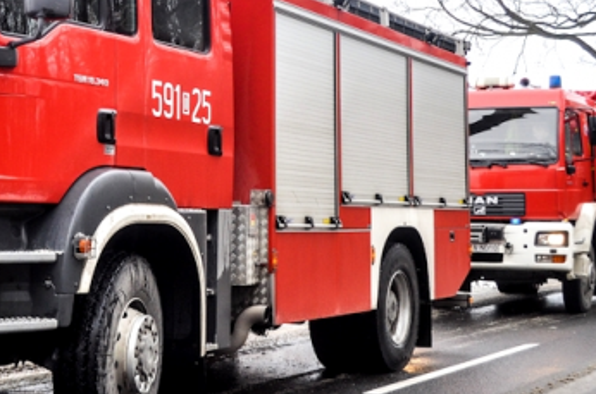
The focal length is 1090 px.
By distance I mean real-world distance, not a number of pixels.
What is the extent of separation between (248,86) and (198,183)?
100 centimetres

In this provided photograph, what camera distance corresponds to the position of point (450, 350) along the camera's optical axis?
34.8ft

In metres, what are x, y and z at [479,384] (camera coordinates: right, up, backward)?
(1.33, -1.38, -8.42)

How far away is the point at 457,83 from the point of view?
10.7 meters

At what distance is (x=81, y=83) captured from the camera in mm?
5320

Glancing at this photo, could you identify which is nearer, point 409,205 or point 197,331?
point 197,331

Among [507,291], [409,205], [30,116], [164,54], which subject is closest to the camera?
[30,116]

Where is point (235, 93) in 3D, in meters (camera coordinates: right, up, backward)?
(-0.41, 0.67, -7.11)

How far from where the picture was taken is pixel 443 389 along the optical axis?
8.13m

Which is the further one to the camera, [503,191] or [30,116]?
[503,191]

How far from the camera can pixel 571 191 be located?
47.8 ft

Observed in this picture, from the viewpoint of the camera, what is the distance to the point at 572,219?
14587 millimetres

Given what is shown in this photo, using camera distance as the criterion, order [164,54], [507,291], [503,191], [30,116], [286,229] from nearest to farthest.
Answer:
[30,116] < [164,54] < [286,229] < [503,191] < [507,291]

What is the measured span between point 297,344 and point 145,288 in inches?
210

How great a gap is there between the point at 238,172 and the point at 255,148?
0.19 meters

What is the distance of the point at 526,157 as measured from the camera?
1447cm

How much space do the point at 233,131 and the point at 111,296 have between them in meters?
1.82

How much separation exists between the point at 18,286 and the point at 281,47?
2.99 metres

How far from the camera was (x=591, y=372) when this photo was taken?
360 inches

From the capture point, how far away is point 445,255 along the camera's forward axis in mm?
10070

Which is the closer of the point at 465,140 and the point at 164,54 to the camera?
the point at 164,54

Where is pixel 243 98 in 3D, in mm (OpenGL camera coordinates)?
(-354, 641, -7117)

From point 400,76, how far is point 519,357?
2.77 m
